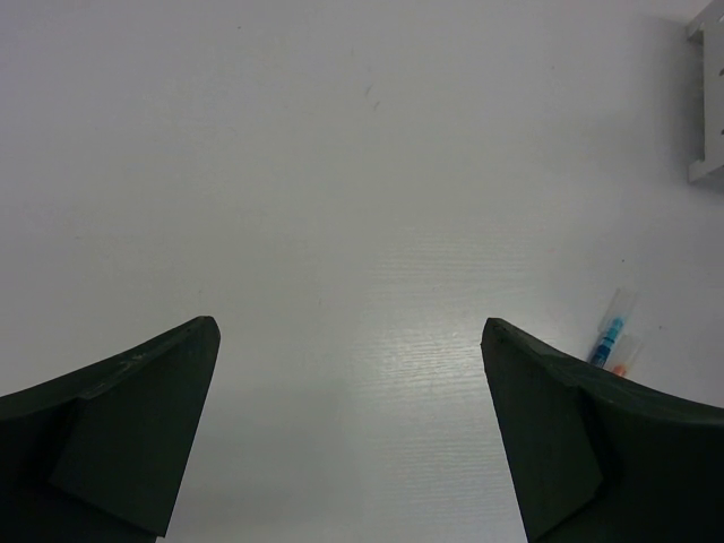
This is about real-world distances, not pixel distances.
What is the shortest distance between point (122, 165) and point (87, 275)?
0.291 feet

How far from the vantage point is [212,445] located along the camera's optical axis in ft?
0.959

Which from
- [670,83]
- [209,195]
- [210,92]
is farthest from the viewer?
[670,83]

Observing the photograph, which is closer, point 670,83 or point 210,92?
point 210,92

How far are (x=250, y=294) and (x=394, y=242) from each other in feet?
0.381

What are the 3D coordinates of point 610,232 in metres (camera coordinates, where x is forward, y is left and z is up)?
(0.374, -0.209, 0.038)

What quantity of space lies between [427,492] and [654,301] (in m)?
0.242

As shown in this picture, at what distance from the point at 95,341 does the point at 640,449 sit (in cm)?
32.7

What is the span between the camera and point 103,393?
0.281 ft

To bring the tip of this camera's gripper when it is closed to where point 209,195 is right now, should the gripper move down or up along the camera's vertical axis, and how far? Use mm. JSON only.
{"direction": "up", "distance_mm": 80}

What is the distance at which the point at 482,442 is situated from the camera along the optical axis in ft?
1.030

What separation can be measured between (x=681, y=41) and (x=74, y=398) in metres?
0.585

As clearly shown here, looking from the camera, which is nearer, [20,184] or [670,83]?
[20,184]

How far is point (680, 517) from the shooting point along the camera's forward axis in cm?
6.1

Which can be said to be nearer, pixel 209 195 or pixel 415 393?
pixel 415 393

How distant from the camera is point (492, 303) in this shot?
0.343 metres

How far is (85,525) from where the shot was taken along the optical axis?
8.2 cm

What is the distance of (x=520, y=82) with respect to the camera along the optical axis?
1.328ft

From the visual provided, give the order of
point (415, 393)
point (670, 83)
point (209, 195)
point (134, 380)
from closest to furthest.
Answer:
point (134, 380) → point (415, 393) → point (209, 195) → point (670, 83)

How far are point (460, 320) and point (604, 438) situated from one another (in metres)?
0.264

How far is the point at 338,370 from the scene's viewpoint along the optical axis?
12.42 inches

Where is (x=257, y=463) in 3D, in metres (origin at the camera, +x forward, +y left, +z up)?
(0.293, 0.072, -0.124)

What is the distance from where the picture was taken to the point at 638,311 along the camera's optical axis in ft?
1.170

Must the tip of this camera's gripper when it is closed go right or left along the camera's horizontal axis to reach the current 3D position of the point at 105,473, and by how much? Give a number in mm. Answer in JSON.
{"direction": "left", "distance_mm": 46}

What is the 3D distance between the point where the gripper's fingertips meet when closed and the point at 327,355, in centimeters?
17.4

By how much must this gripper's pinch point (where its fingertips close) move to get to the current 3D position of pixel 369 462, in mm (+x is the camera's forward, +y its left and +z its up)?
(152, -9, -110)

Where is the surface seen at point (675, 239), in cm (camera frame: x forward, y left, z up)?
(38.0, -27.0, 3.3)
